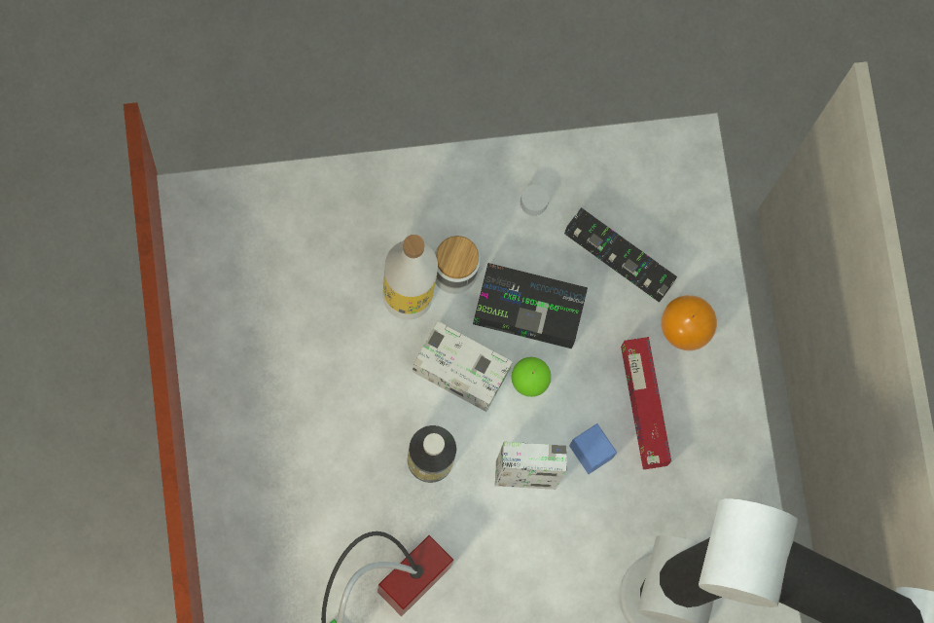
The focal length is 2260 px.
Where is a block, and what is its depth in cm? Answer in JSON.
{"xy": [592, 449], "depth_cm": 332.9}
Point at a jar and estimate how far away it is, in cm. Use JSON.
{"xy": [456, 264], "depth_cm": 334.0}
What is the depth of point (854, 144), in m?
3.456
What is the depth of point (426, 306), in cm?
338.1
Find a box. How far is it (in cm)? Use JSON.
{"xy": [530, 465], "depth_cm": 320.5}
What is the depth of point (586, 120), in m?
4.229
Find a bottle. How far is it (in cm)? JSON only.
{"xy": [431, 454], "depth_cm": 323.6}
